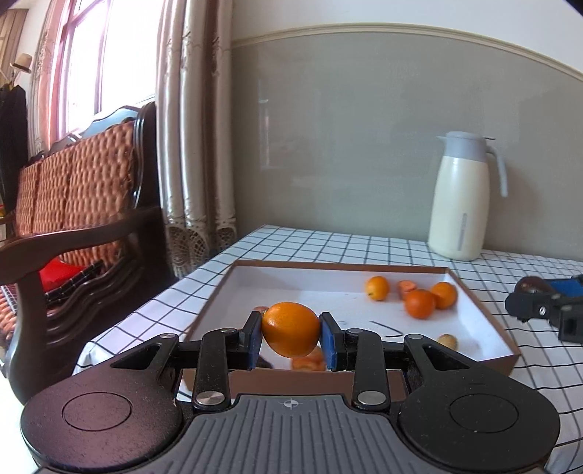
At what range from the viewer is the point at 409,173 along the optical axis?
621 mm

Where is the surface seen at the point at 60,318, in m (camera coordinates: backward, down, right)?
(-0.466, 0.186, -0.561)

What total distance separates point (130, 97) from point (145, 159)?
582 mm

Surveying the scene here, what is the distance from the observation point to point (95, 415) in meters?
0.042

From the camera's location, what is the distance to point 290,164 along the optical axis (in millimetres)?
715

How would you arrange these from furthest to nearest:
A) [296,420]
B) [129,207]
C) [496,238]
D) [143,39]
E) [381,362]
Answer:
[143,39] > [129,207] > [496,238] > [381,362] > [296,420]

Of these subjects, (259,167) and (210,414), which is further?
(259,167)

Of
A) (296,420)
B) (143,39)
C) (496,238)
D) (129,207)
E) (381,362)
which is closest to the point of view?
(296,420)

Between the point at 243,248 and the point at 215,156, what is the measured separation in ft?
0.875

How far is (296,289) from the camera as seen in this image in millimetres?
405

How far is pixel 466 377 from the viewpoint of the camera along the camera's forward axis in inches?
2.34

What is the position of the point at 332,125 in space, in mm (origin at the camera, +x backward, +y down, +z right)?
(-651, -283, 103)

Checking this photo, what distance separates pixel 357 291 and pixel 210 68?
2.132 feet

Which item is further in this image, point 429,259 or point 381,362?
point 429,259

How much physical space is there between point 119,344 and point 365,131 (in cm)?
66.1

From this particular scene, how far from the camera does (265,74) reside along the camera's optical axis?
26.22 inches

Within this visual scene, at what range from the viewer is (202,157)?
2.181 feet

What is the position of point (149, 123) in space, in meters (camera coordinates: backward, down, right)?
(-0.679, -0.336, -0.414)

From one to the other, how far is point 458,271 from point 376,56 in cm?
54.1

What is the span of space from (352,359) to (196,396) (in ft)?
0.198

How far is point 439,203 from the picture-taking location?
1.722ft

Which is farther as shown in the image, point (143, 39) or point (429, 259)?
point (143, 39)

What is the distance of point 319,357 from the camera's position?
0.747ft
